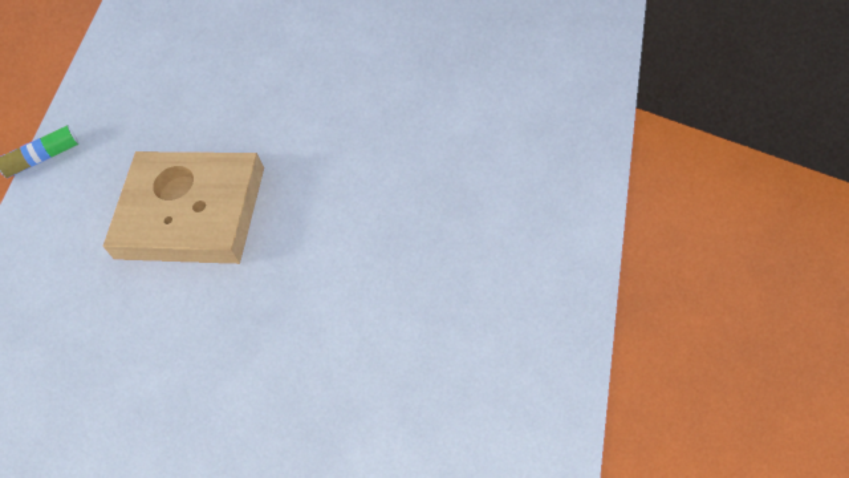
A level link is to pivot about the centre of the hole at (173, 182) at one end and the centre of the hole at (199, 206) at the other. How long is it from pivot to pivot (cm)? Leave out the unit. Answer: 2.7
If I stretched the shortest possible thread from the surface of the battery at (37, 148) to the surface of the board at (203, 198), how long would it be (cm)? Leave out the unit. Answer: 5.1
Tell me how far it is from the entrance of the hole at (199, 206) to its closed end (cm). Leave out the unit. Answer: 0.6
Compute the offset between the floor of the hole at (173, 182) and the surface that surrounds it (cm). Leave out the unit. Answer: 1.1
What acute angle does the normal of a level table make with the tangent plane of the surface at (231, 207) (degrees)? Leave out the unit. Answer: 90
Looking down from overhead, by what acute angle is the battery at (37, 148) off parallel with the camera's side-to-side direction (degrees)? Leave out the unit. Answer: 27
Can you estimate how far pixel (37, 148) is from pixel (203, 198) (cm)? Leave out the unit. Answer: 12.9
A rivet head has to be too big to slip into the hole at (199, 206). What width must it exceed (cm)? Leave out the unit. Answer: 0.8
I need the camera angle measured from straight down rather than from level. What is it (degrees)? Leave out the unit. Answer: 33
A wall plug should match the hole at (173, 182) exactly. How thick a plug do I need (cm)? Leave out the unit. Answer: 2.5
